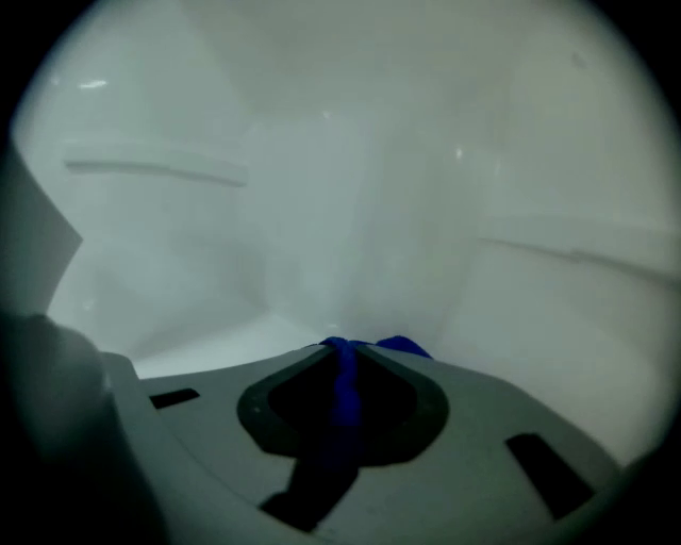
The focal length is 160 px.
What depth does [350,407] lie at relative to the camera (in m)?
0.092

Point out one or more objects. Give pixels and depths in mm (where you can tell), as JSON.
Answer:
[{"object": "blue cloth", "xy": [344, 384], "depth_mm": 97}, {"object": "white inner wall", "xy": [350, 202]}]
